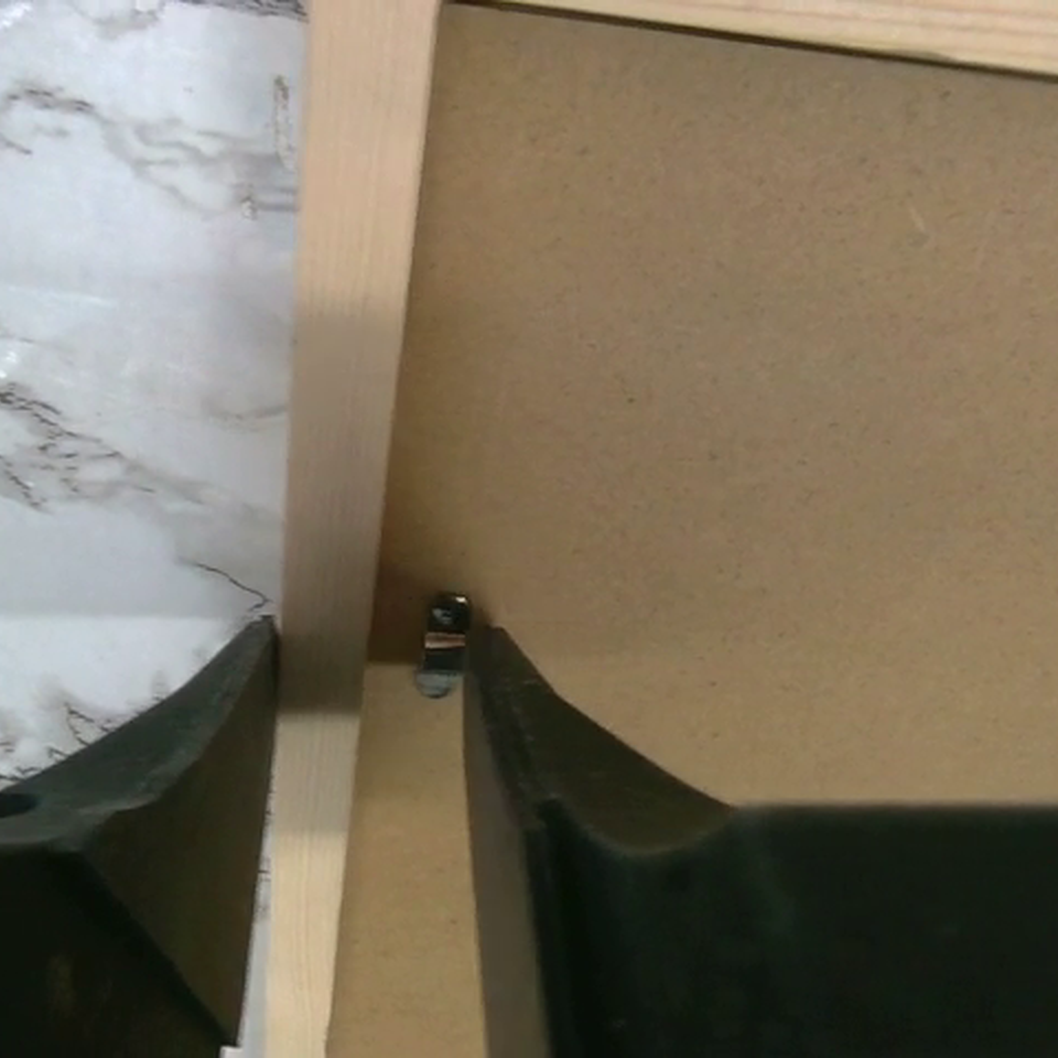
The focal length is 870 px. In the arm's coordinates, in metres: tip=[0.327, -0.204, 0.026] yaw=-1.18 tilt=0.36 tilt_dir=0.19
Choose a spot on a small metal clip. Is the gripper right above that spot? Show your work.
Small metal clip: pixel (448, 616)
Where the gripper would land: (379, 614)
Offset right in the image: about 0.013 m
Offset up in the image: about 0.000 m
Image right, in the arm's axes = (cos(yaw), sin(yaw)) = (cos(-1.18), sin(-1.18)) = (0.381, -0.925)
Image up, in the arm's axes = (-sin(yaw), cos(yaw)) = (0.925, 0.381)
Move = offset right * image right + offset up * image up = 0.013 * (0.381, -0.925) + 0.000 * (0.925, 0.381) = (0.005, -0.012) m
Target = tip + move = (0.327, -0.204) + (0.005, -0.012) = (0.332, -0.216) m
Distance to move = sqrt(0.005^2 + (-0.012)^2) = 0.013 m
Lined up (within 0.02 m)? 0.013 < 0.02, so yes
